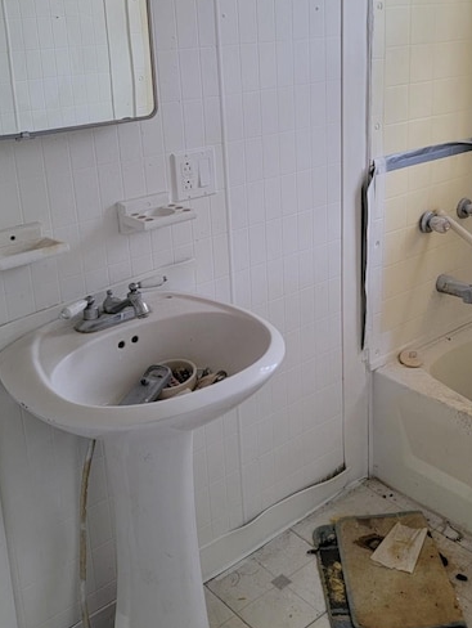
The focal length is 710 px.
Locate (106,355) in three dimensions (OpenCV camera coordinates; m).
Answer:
(-0.28, 0.08, 1.57)

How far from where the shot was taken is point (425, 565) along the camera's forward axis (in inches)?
81.4

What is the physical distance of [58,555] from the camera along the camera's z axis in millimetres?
1770

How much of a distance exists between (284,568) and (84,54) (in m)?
1.49

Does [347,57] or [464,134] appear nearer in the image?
[347,57]

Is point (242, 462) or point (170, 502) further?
point (242, 462)

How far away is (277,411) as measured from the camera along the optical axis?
2.12 meters

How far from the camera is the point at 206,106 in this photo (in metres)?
1.68

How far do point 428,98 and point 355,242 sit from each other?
0.53 m

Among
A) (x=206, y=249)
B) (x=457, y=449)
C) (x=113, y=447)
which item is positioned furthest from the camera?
(x=457, y=449)

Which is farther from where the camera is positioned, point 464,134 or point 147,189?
point 464,134

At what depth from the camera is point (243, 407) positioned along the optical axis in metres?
2.02

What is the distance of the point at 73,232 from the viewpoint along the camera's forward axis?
5.14ft

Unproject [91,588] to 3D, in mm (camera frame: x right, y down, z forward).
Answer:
(-346, 659, 1860)

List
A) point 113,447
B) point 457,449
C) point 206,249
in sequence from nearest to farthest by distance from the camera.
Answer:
1. point 113,447
2. point 206,249
3. point 457,449

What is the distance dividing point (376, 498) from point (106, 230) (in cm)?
130

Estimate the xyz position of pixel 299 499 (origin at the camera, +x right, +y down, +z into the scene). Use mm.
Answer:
(197, 562, 2262)

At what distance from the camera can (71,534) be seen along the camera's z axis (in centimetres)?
177

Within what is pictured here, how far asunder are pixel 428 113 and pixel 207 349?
3.67 ft

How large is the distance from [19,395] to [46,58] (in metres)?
0.65

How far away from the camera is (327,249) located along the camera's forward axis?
2071mm

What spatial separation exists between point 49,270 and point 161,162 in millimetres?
355

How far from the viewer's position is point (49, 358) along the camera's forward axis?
1481mm
